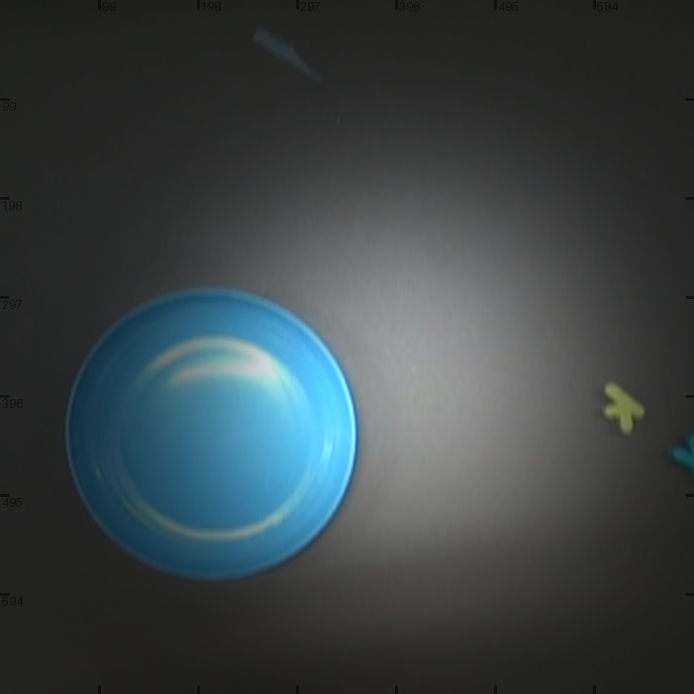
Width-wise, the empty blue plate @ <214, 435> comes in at 0.198 m.
